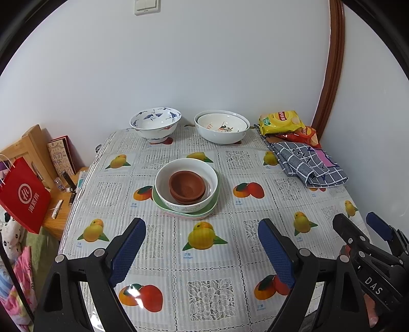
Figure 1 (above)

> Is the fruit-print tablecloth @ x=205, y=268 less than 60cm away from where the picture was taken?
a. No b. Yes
b. Yes
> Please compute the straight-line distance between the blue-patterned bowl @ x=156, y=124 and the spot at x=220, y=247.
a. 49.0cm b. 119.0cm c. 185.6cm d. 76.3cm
a. 49.0cm
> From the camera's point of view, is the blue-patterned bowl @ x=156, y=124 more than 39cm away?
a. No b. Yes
b. Yes
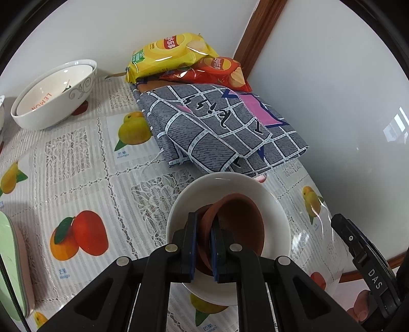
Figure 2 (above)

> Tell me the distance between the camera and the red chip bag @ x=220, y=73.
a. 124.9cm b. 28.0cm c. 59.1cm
b. 28.0cm
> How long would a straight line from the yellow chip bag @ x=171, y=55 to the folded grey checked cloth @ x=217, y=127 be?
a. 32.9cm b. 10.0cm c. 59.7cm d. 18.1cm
d. 18.1cm
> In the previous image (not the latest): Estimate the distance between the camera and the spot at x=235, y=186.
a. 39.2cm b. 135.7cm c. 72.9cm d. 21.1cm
a. 39.2cm
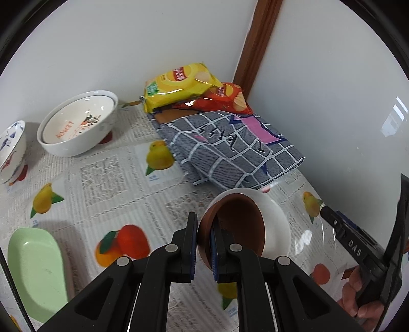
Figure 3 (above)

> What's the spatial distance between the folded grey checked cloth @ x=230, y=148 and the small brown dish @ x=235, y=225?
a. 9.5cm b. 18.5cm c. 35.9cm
b. 18.5cm
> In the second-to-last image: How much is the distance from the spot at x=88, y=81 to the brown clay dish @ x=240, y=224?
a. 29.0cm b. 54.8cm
a. 29.0cm
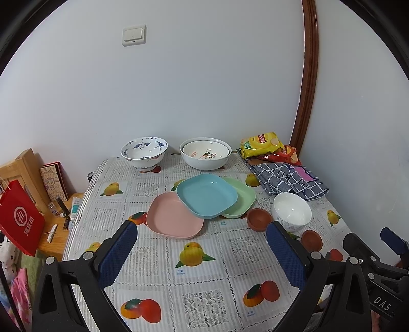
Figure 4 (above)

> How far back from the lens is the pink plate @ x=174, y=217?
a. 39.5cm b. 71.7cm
a. 39.5cm
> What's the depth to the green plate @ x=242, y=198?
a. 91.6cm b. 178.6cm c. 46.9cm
c. 46.9cm
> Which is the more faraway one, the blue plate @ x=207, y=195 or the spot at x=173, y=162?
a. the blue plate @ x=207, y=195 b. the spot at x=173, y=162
b. the spot at x=173, y=162
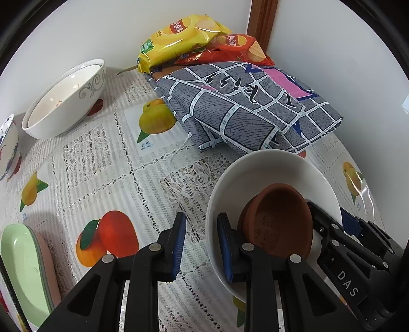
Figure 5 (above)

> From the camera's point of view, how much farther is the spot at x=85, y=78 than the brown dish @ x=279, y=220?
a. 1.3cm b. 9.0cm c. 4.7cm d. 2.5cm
b. 9.0cm
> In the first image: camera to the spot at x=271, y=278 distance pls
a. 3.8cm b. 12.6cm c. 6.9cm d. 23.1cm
d. 23.1cm
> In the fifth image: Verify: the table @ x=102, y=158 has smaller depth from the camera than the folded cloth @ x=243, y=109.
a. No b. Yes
a. No
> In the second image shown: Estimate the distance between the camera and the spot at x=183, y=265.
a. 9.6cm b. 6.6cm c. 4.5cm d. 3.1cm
b. 6.6cm
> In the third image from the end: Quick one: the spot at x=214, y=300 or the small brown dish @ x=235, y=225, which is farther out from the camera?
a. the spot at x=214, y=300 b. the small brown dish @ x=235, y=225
a. the spot at x=214, y=300
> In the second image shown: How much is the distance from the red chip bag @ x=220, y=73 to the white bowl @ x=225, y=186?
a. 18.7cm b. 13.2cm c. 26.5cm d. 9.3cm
c. 26.5cm
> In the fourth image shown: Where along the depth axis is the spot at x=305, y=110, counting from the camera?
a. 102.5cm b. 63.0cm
b. 63.0cm
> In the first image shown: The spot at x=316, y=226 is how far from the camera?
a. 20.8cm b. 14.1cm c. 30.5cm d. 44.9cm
c. 30.5cm
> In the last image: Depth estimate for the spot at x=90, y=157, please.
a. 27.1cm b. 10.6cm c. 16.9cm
c. 16.9cm
